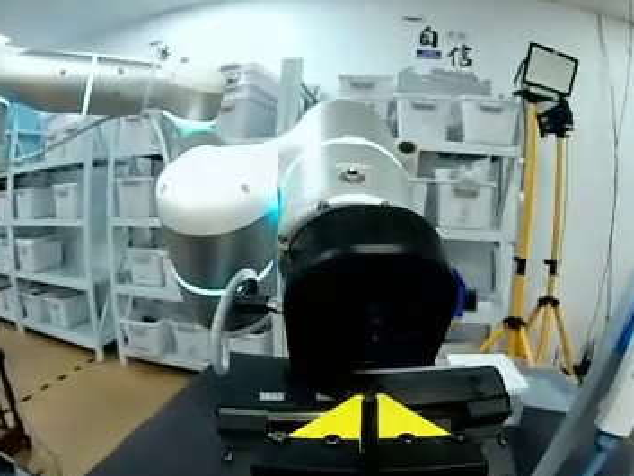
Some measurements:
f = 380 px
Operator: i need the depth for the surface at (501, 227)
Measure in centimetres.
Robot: 201.5 centimetres
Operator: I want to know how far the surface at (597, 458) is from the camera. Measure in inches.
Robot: 6.8 inches
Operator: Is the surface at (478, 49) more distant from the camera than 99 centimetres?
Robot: yes
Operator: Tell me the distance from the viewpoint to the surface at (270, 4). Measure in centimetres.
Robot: 235.5 centimetres
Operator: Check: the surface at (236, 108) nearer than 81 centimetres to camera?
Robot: no
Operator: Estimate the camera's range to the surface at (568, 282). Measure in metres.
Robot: 2.059 metres
